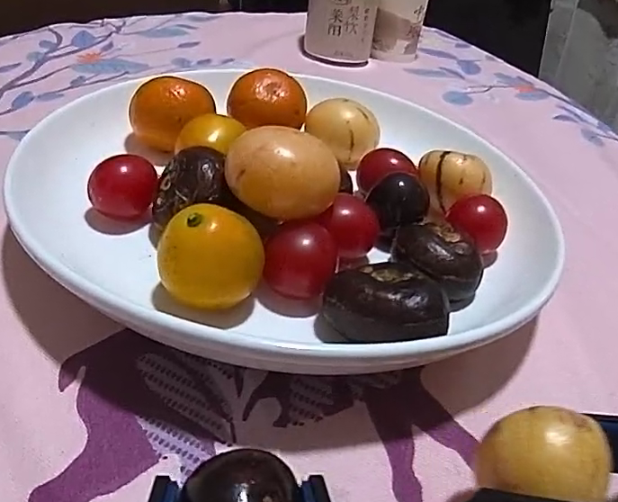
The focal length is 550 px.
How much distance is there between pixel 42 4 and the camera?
42.64 inches

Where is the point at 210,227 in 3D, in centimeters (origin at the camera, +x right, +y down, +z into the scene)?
(-3.2, -0.8, 18.1)

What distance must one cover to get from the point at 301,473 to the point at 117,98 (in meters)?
0.240

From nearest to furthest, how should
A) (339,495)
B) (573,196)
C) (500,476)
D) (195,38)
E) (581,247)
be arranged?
(500,476) < (339,495) < (581,247) < (573,196) < (195,38)

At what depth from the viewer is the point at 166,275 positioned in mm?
182

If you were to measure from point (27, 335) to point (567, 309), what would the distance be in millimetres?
243

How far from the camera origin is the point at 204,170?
21.2 centimetres

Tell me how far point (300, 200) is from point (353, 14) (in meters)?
0.355

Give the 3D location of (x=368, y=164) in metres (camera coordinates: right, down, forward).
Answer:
(0.029, -0.042, 0.266)

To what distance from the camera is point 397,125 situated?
345 mm

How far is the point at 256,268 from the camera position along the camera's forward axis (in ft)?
0.631

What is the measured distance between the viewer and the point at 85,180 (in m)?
0.262

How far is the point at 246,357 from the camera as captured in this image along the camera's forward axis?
152mm

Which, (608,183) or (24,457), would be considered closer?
(24,457)

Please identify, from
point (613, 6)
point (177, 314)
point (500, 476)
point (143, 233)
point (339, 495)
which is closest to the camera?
point (500, 476)

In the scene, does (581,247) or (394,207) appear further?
(581,247)

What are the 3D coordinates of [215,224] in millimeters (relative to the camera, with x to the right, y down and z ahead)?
(-31, -9, 182)

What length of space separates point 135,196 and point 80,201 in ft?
0.126

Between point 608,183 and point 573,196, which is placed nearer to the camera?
point 573,196

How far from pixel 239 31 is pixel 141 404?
1.593ft

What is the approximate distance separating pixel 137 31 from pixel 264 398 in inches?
18.83

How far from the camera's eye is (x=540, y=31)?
5.289ft

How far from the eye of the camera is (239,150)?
7.90 inches
